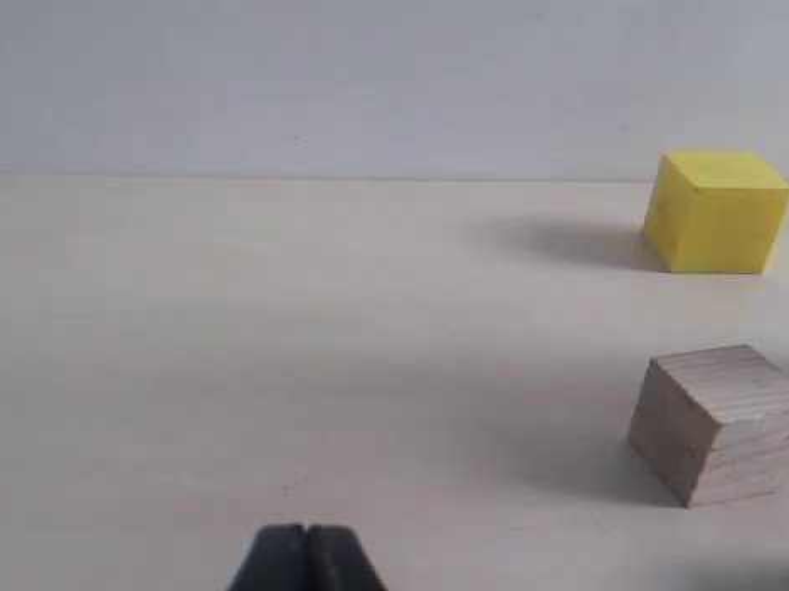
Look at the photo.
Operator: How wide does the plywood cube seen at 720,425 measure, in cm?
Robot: 7.7 cm.
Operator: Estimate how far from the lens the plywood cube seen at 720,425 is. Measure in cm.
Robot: 34.0 cm.
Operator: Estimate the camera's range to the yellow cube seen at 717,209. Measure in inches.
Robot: 20.1 in.
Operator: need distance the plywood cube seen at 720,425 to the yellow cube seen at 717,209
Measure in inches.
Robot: 8.8 in.
